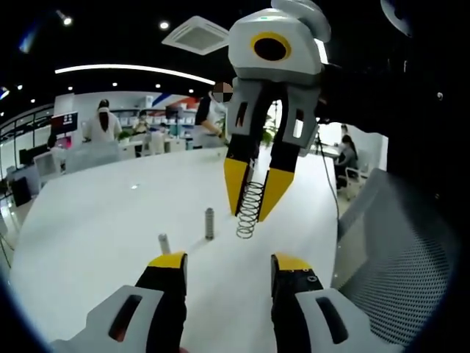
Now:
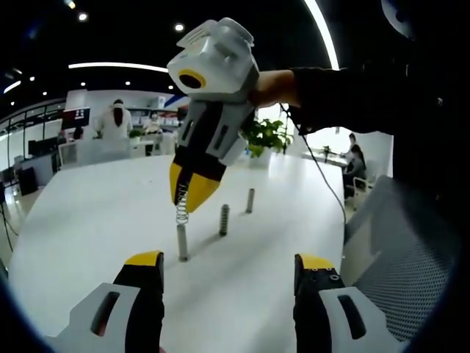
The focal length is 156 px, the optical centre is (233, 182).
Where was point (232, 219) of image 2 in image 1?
[217, 223]
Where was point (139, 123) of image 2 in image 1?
[128, 124]
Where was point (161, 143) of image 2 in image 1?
[150, 143]
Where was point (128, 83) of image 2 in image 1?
[115, 84]
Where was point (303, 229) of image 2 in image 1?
[294, 228]
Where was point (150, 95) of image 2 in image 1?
[137, 95]
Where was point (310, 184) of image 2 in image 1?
[301, 178]
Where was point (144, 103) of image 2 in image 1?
[132, 103]
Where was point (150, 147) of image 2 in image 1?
[140, 147]
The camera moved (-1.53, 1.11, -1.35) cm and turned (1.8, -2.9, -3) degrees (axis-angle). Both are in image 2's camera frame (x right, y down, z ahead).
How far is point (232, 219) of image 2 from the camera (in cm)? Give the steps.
In image 1: (217, 223)
Lens distortion: small
With the camera's turn undone = (217, 223) rotated by (-1.8, 2.9, 3) degrees = (223, 227)
Disparity in x = 223 - 232 = -9 px, too small to triangulate
Depth ≈ 33.1 cm
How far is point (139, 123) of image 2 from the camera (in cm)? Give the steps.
In image 1: (128, 124)
Lens distortion: too large to triangulate
Depth ≈ 376.7 cm
